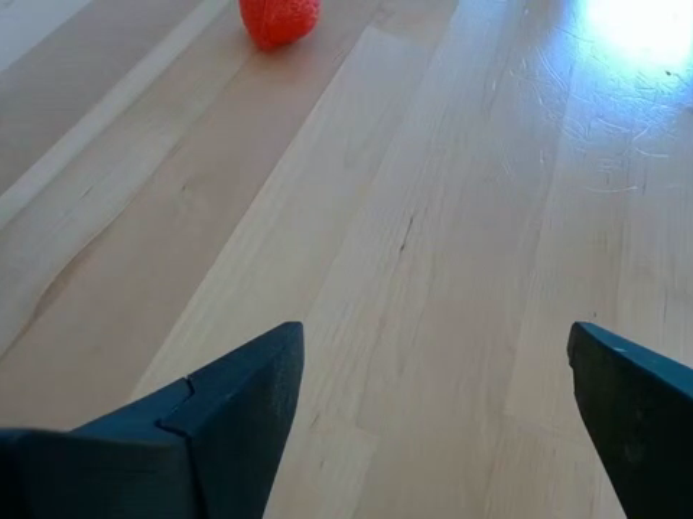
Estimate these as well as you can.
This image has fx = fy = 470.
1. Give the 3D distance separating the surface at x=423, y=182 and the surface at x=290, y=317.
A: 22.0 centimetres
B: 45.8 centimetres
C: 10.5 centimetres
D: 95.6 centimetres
C
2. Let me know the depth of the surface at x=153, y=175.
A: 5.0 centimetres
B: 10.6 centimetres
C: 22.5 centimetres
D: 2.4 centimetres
C
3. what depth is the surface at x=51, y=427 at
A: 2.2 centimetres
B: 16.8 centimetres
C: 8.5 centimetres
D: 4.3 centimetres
B
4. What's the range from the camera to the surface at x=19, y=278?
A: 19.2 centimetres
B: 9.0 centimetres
A
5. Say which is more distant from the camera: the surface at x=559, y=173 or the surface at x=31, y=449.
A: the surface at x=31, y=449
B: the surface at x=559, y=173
B
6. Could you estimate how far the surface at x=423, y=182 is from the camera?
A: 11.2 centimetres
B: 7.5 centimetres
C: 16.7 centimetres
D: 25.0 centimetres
D
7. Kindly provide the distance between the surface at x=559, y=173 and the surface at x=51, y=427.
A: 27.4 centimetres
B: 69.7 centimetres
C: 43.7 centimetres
A
